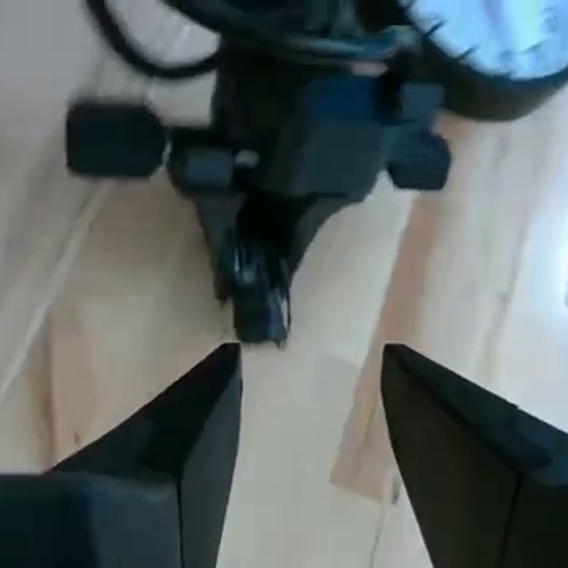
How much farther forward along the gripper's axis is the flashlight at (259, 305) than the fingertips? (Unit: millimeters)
~146 mm
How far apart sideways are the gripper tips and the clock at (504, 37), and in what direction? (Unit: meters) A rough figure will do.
right by 0.15 m
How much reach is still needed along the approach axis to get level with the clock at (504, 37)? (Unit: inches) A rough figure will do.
~12 in
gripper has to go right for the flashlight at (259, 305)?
no
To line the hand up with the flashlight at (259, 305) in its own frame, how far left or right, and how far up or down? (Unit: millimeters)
left by 20 mm, down by 46 mm
